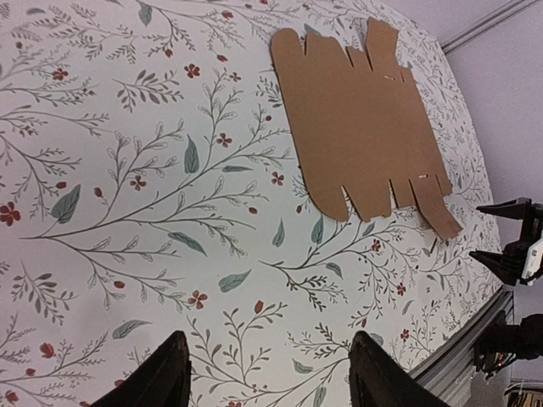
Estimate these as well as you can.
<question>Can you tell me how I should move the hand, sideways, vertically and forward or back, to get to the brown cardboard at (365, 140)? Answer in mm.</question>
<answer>Right 123 mm, up 6 mm, forward 293 mm</answer>
